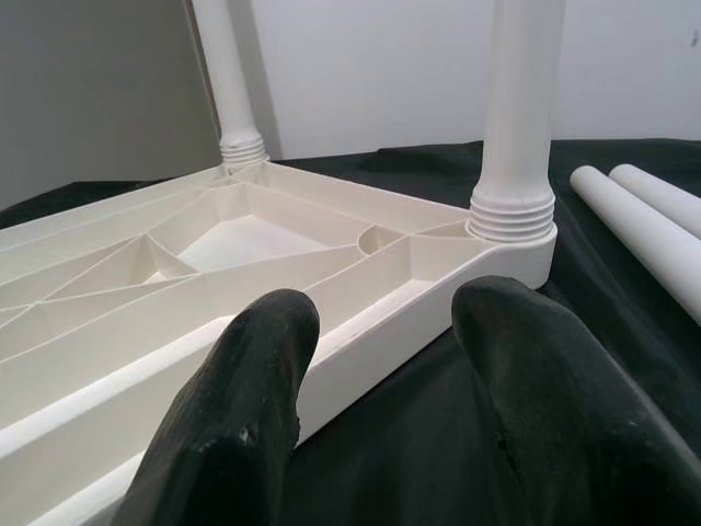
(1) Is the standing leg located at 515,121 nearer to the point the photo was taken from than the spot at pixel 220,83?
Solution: Yep
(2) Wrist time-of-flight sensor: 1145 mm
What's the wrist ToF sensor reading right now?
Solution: The wrist time-of-flight sensor reads 1145 mm.
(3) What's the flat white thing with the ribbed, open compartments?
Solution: An upside-down plastic tabletop
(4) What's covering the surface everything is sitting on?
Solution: A black sheet or cloth
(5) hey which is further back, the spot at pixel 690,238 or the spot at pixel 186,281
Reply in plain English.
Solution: Between the spot at pixel 690,238 and the spot at pixel 186,281, the more distant from the lens is the spot at pixel 186,281.
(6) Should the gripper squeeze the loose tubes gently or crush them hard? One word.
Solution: Gently
